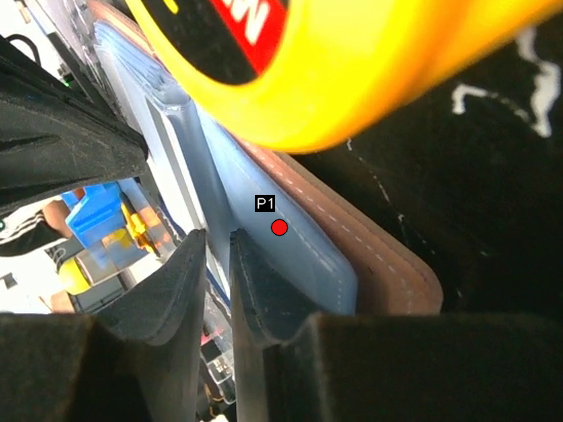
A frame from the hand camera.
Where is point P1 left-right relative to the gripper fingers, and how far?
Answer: right by 0.6 inches
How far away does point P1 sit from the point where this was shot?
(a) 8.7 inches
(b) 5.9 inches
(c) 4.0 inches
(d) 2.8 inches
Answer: (c)
